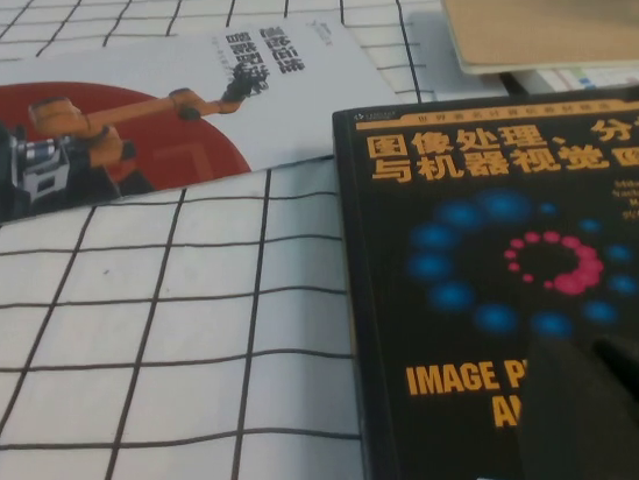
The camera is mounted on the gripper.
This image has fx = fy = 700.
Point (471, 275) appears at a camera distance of 28.1 centimeters.
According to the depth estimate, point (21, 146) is 44.0 centimeters from the camera.
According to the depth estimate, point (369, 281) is 28.5 centimeters from the camera.
